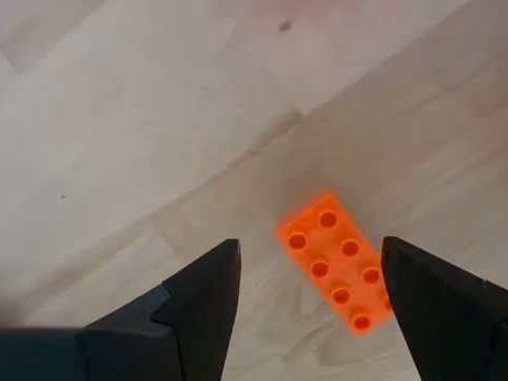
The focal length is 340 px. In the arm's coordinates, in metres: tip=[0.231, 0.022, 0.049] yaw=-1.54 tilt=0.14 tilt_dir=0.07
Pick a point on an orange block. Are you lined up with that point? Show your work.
Orange block: at (338, 260)
Where the gripper would land: (304, 219)
Offset right in the image ≈ 0.015 m
Offset up in the image ≈ -0.018 m
Image right, in the arm's axes = (cos(yaw), sin(yaw)) = (cos(-1.54), sin(-1.54)) = (0.031, -1.000)
Image up, in the arm's axes = (-sin(yaw), cos(yaw)) = (1.000, 0.031)
Move = offset right × image right + offset up × image up = 0.015 × (0.031, -1.000) + (-0.018) × (1.000, 0.031) = (-0.018, -0.016) m
Target = tip + move = (0.231, 0.022) + (-0.018, -0.016) = (0.213, 0.006) m
Length of the move = √((-0.018)² + (-0.016)²) = 0.024 m
Lined up (within 0.02 m)? 0.024 ≥ 0.02, so no
